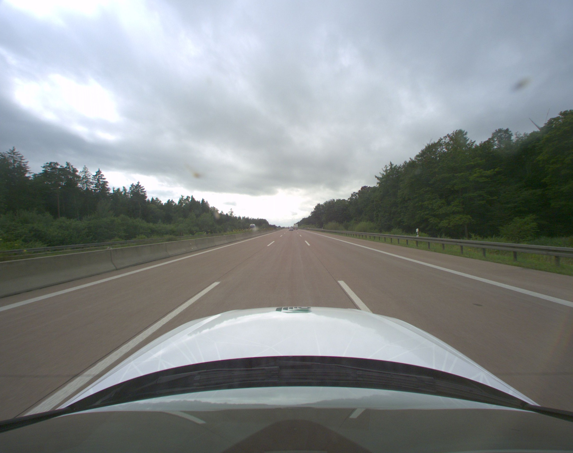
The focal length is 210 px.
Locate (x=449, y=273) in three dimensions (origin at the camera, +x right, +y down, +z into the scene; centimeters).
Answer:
(493, 148, 664)

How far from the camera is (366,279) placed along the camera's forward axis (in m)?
6.01

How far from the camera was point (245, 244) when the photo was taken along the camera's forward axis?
19.7m

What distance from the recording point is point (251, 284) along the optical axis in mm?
5796

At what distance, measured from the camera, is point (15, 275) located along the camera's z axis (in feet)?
17.5

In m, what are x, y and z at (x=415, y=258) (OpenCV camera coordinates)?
(5.66, 1.49, 9.72)

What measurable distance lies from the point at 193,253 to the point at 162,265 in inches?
159

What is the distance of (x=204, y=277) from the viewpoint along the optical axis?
6.67 m

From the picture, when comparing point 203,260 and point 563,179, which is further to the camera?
point 563,179

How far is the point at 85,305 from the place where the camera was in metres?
4.39

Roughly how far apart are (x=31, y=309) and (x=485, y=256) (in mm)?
15619

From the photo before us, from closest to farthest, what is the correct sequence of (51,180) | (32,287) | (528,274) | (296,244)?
1. (32,287)
2. (528,274)
3. (296,244)
4. (51,180)

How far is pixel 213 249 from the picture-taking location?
50.1 feet

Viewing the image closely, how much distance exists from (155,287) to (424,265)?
8.88 meters

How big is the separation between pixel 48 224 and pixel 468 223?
89.7m

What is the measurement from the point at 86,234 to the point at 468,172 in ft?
258

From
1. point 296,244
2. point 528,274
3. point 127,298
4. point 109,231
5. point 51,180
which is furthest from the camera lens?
point 51,180

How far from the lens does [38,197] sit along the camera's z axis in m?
64.5

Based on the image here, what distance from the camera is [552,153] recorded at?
113 feet

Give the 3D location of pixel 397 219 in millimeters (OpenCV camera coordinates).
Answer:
(27492, -1371, 54898)

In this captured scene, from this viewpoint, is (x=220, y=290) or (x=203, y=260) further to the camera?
(x=203, y=260)

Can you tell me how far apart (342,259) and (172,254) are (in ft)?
30.4

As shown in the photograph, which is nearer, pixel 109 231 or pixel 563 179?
pixel 563 179
